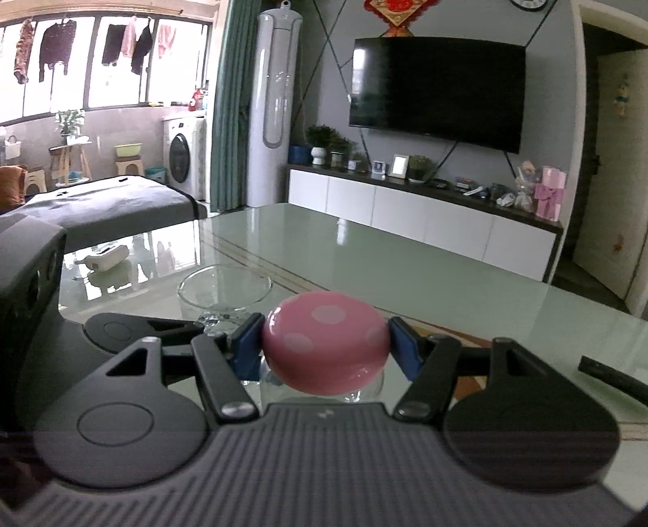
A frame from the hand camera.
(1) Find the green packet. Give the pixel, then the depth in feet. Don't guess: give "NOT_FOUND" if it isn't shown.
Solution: NOT_FOUND
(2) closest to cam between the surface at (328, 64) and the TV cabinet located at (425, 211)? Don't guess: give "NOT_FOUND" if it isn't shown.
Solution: the TV cabinet located at (425, 211)
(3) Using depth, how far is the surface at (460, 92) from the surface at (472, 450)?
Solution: 6.9 ft
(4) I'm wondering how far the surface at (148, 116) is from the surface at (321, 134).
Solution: 6.6 ft
